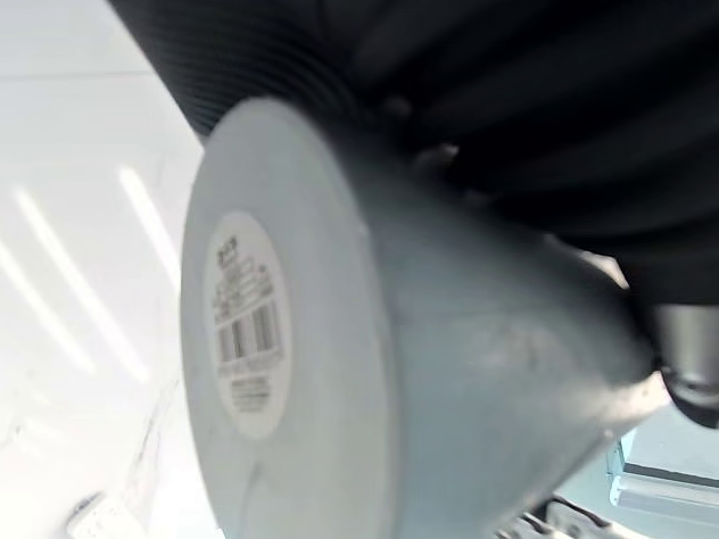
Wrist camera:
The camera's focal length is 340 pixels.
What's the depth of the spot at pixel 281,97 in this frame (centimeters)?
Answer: 6.7 cm
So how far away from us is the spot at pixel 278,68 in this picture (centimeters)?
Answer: 6.5 cm
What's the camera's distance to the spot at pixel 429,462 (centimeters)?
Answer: 5.0 cm
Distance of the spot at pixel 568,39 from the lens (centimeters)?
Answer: 4.5 cm
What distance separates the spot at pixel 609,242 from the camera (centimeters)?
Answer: 6.0 cm
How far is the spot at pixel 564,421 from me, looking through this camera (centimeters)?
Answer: 6.3 cm
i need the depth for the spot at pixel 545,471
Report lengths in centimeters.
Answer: 6.2 cm
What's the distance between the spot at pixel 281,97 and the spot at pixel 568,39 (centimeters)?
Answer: 4.7 cm
